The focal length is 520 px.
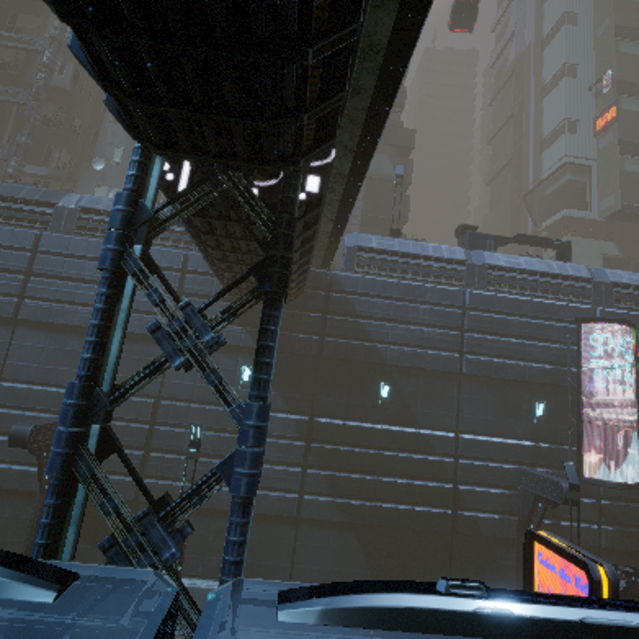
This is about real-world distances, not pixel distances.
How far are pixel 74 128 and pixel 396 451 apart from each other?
1309 inches

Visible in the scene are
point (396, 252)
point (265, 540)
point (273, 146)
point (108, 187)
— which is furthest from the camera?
point (108, 187)

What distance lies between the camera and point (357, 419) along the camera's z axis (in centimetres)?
2212

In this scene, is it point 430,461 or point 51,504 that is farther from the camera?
point 430,461

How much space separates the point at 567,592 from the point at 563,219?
35.5 metres

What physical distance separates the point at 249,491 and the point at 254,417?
1007 millimetres

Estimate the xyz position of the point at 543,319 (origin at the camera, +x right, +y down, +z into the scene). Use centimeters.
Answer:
(994, -13, 2284)

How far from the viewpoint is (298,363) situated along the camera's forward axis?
22008mm

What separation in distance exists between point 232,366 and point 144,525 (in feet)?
45.6

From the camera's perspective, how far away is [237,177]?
29.2 feet

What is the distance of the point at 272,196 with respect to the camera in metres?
10.8

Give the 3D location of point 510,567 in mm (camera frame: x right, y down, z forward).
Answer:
(7505, 9390, 21632)

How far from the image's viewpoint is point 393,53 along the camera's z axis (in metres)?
7.50

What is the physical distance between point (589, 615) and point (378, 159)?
118 feet

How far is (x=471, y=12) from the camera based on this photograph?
3119cm

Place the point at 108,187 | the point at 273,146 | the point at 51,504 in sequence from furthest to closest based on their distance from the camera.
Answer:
the point at 108,187
the point at 51,504
the point at 273,146

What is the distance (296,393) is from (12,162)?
2461 centimetres

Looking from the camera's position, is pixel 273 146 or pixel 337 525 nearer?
pixel 273 146

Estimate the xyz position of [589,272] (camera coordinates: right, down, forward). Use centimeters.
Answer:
(1275, -233, 2390)

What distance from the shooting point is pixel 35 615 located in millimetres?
7876

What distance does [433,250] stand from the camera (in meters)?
23.5

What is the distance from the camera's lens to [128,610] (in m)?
17.7
